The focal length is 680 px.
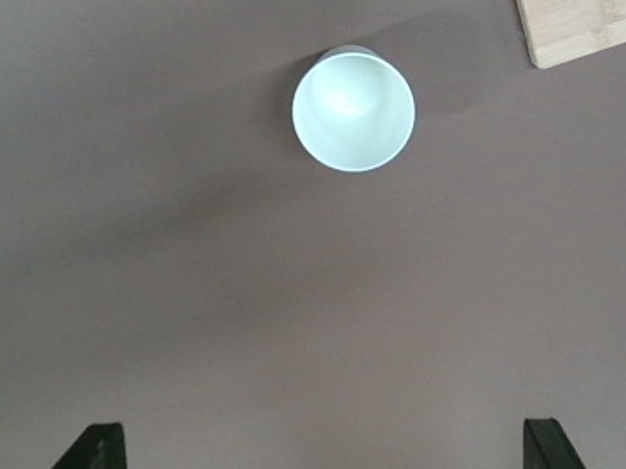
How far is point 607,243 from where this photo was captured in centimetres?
54.0

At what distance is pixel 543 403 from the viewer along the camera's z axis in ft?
2.004

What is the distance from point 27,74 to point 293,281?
0.253 m

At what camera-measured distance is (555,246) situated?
0.542 metres

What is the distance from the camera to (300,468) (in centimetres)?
64.5

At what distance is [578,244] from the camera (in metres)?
0.541

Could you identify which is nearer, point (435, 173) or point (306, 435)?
point (435, 173)

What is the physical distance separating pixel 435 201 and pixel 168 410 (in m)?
0.301

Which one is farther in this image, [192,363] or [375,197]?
[192,363]

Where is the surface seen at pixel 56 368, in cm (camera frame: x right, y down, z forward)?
(-21.6, 11.3, 60.1)

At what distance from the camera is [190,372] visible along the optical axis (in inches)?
23.65

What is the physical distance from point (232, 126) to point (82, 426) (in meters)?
0.313

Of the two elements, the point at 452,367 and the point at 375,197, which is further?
the point at 452,367

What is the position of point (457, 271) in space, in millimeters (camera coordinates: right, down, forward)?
(120, 30, 553)

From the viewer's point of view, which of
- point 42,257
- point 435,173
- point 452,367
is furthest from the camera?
point 452,367

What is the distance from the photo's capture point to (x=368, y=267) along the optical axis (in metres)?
0.554

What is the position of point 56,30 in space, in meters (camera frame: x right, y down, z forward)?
(-0.179, -0.143, 0.477)

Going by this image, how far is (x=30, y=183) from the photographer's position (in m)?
0.528

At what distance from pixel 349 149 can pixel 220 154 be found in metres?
0.117

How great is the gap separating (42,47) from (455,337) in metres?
0.396

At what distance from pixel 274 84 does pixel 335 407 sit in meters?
0.295

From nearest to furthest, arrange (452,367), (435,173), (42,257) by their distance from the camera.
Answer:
(435,173), (42,257), (452,367)

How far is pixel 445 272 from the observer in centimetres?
55.4
